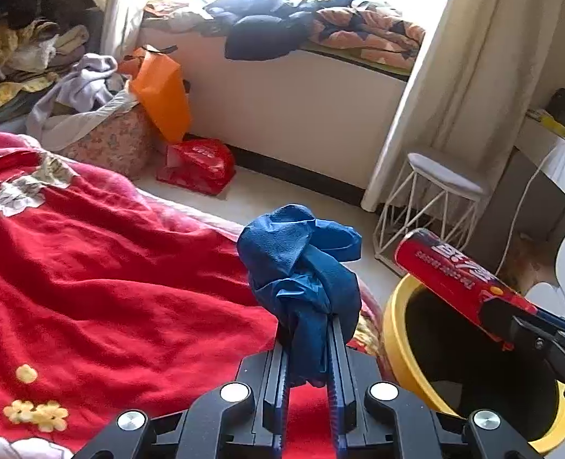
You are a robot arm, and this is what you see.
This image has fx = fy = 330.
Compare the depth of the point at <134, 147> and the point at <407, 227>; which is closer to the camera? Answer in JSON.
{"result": "point at <407, 227>"}
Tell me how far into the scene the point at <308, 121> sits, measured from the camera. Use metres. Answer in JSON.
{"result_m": 1.451}
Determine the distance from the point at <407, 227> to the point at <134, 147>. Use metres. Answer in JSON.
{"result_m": 1.145}
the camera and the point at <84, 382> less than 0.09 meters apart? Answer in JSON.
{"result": false}
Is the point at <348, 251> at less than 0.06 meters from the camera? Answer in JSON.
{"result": false}
